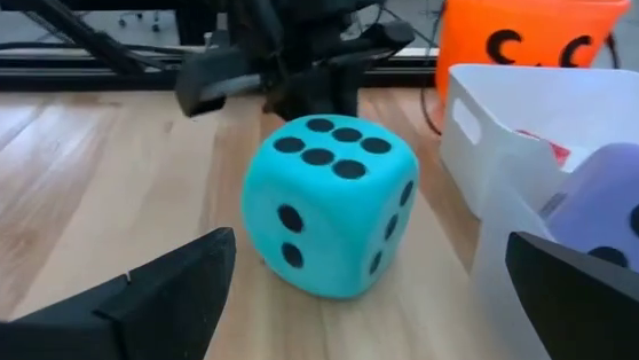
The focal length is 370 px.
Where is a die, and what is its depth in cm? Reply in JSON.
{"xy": [331, 179], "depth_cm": 16.9}
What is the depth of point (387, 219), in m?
0.190
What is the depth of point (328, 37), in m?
0.247
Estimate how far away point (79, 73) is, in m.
0.426
